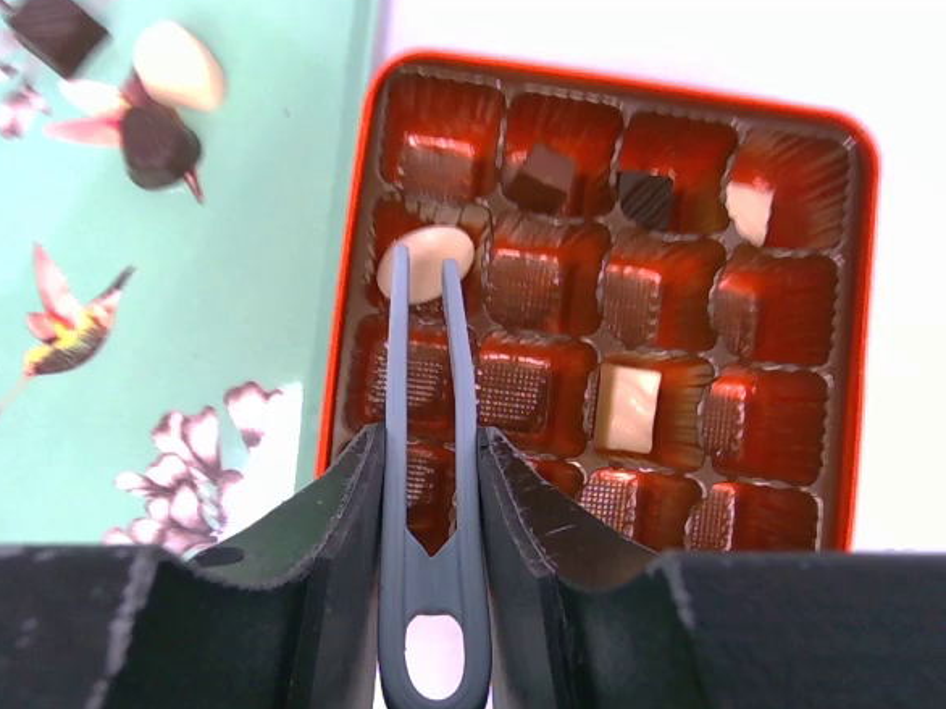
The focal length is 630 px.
The side offset from the fingertips to the green flowered tray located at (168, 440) works out to 10.6 centimeters left.
For the fingers to line up with the chocolate located at (50, 25), the hand should shift 14.7 centimeters left.
The forward distance from the fingertips along the approach axis to the green flowered tray is 5.5 centimeters.
The fingertips would come level with the chocolate located at (50, 25) after a forward move of 17.3 centimeters.
